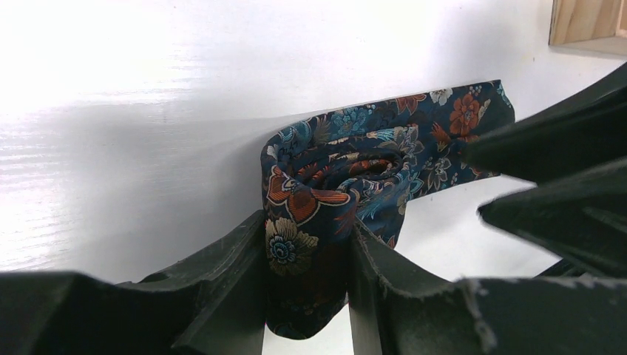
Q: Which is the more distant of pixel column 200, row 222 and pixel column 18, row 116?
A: Pixel column 200, row 222
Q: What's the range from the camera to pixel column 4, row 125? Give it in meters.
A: 0.108 m
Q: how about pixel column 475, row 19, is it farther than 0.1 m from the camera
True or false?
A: True
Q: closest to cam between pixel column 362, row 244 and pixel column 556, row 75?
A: Pixel column 362, row 244
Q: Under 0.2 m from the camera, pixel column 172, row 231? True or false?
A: True
